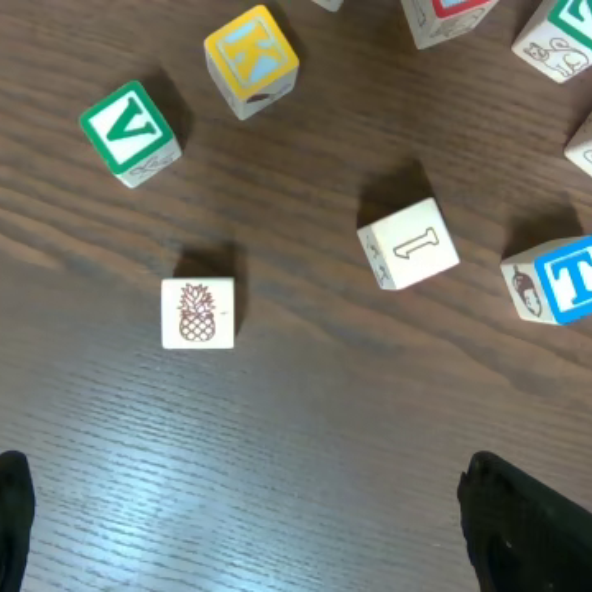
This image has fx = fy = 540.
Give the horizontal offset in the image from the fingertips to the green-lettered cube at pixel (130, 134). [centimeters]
left by 4.5 cm
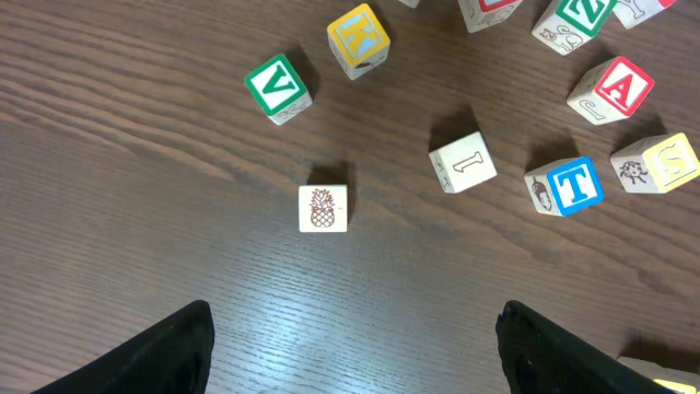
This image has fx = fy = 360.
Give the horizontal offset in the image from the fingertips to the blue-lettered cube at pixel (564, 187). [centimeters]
right by 13.5 cm
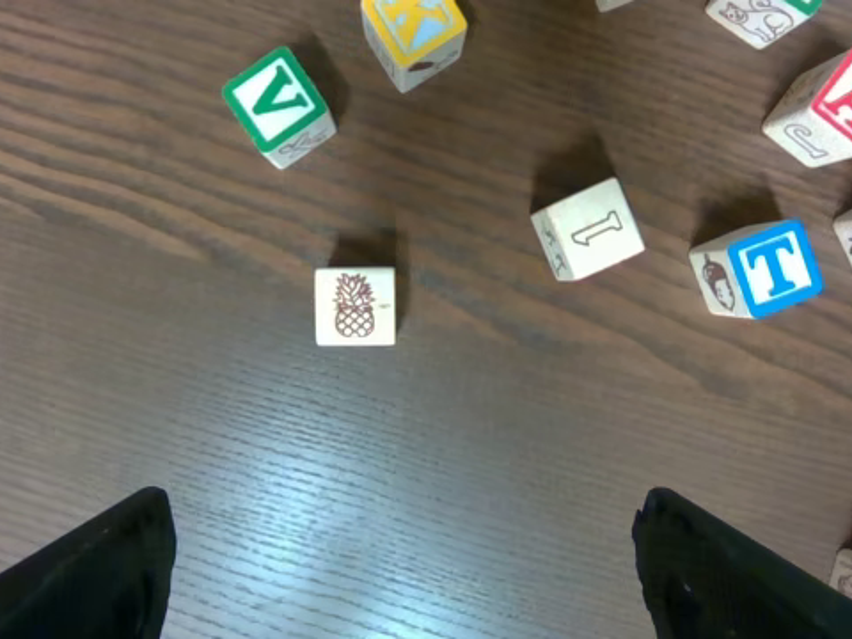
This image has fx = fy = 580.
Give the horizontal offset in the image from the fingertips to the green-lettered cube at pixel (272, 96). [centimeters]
left by 4.7 cm
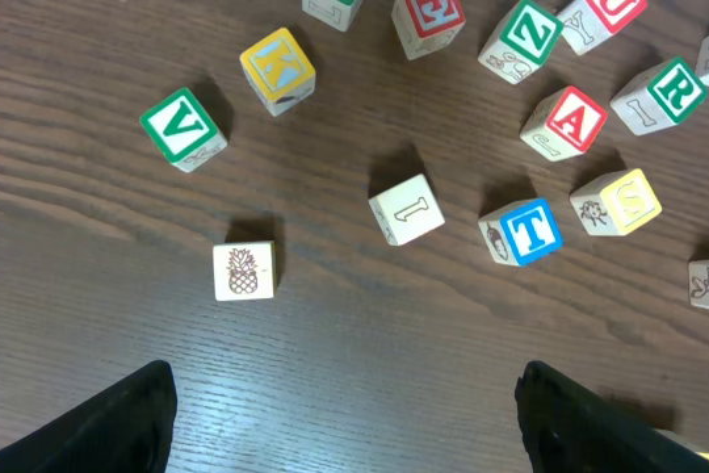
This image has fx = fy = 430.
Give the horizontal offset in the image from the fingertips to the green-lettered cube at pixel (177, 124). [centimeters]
left by 8.4 cm
